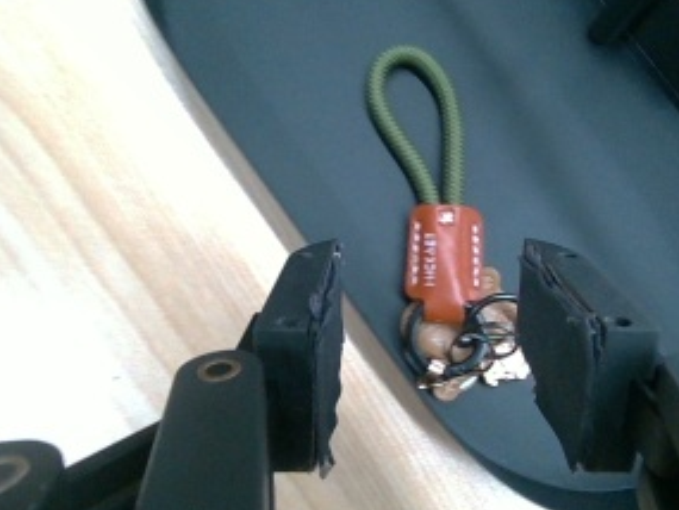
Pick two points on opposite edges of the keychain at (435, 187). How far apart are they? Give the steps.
Real span ~ 12.6 cm
Opposite edges: (411, 46), (470, 384)
Apparent span = sqrt((470 - 411)**2 + (384 - 46)**2) = 343 px
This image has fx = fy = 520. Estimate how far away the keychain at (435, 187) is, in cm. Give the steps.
Distance from the camera = focal length * real span / apparent span = 520 * 12.6 / 343 = 19.1 cm
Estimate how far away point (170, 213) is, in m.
0.18
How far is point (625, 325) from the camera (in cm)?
7.3
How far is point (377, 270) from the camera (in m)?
0.18
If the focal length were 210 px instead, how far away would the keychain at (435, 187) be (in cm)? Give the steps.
Distance from the camera = focal length * real span / apparent span = 210 * 12.6 / 343 = 7.7 cm
